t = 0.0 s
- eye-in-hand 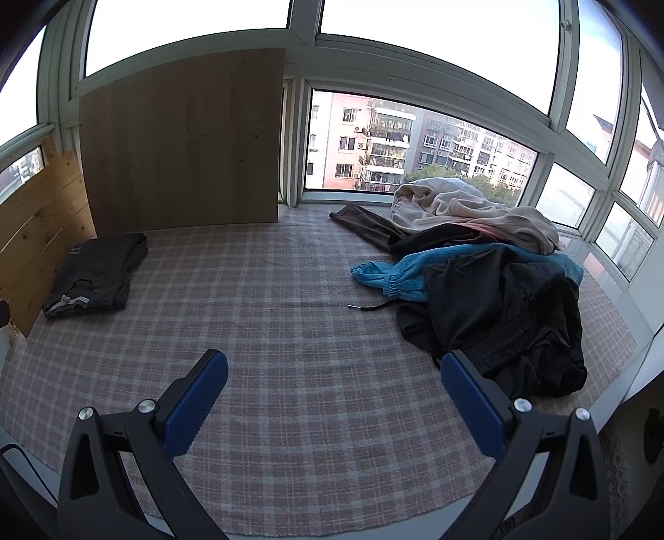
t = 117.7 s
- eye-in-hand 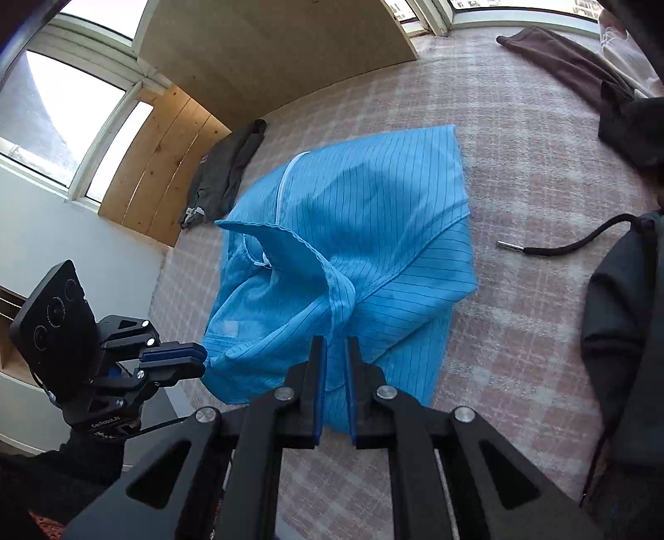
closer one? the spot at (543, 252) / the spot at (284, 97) The spot at (543, 252)
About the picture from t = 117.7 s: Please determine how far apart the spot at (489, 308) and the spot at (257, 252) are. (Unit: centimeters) 18.7 centimetres
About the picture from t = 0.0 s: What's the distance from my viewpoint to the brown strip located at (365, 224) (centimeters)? 64.0 centimetres
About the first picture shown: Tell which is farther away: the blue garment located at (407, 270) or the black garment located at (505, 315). The blue garment
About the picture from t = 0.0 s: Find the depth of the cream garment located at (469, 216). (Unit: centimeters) 48.3 centimetres
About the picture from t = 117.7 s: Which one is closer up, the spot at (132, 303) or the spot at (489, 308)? The spot at (489, 308)
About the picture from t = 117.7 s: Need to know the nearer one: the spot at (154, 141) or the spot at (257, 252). The spot at (257, 252)
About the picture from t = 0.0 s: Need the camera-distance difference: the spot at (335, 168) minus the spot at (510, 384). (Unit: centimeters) 41.9 centimetres
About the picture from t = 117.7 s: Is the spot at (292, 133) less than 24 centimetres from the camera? No
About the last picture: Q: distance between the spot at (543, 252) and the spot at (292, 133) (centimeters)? 39.3 centimetres
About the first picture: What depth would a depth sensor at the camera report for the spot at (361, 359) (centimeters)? 36.7 centimetres
